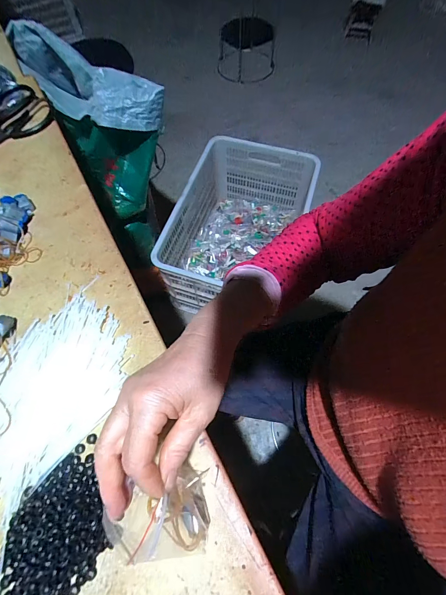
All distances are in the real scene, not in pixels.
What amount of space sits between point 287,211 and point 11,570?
1270 mm

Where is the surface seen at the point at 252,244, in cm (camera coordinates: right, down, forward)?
(10.5, -18.9, 107.2)

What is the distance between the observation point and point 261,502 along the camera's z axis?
0.889 metres

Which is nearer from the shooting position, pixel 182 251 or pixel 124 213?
pixel 124 213

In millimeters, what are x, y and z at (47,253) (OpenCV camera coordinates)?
(-246, -61, 421)

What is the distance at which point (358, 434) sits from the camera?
0.322 m

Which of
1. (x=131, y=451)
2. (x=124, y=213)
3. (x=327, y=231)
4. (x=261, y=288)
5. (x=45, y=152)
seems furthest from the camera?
(x=124, y=213)

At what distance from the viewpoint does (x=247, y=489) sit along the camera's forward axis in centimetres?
90.5

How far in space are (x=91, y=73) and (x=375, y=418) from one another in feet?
2.558

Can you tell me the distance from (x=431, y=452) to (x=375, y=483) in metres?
0.114

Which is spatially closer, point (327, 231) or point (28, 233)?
point (327, 231)

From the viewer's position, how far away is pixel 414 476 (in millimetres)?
242

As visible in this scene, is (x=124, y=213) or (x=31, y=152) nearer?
(x=31, y=152)

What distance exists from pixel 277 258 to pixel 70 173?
36.7cm

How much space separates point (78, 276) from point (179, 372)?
0.858ft

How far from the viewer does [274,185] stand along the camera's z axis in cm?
123.9

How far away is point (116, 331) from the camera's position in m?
0.368

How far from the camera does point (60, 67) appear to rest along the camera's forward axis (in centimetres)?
74.6

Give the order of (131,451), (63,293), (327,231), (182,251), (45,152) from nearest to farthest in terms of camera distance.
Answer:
1. (131,451)
2. (327,231)
3. (63,293)
4. (45,152)
5. (182,251)

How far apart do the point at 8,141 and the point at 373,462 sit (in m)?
0.706

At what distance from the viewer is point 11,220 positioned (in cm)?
41.9

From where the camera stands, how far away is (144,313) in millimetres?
377

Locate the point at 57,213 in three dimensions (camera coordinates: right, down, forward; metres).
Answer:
(-0.248, -0.126, 0.448)
